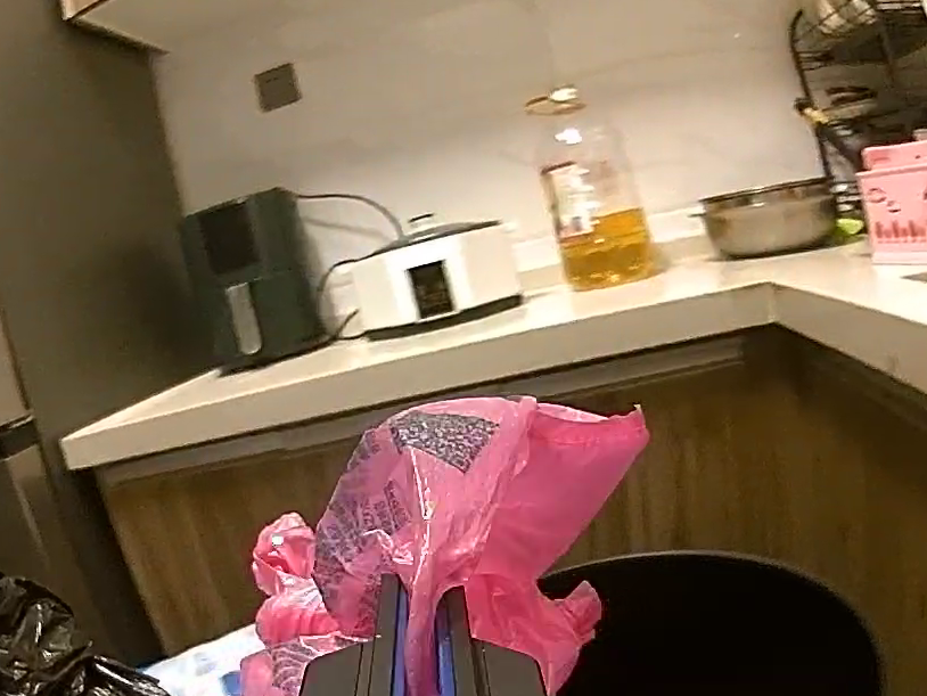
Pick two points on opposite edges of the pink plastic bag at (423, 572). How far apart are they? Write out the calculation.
Real size ≈ 6.1 cm
Edge pixels: (328, 506), (569, 673)
Size in the image = √((569 − 328)² + (673 − 506)²) = 293 px
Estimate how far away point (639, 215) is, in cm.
104.7
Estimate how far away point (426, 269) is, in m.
1.016
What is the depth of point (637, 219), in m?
1.046
